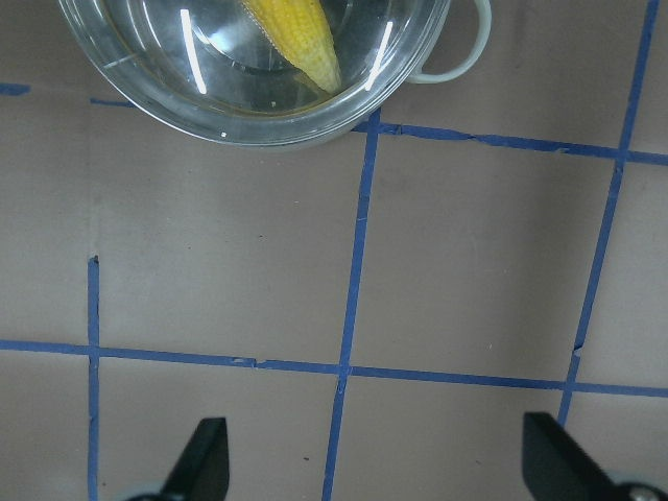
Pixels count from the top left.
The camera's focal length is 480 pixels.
Input: Say whether the corn is left of the gripper.
1) No
2) Yes
Output: 2
Input: In a straight line, how far is the lid from the fingertips?
1) 33cm
2) 68cm
3) 16cm
Output: 1
Input: Find the gripper-frame vertical offset from the pointing axis to the corn.
1) down: 19cm
2) up: 19cm
Output: 2
Input: If we only count the gripper's forward direction, how far is the corn from the fingertips?
1) 19cm
2) 10cm
3) 60cm
4) 33cm
Output: 1
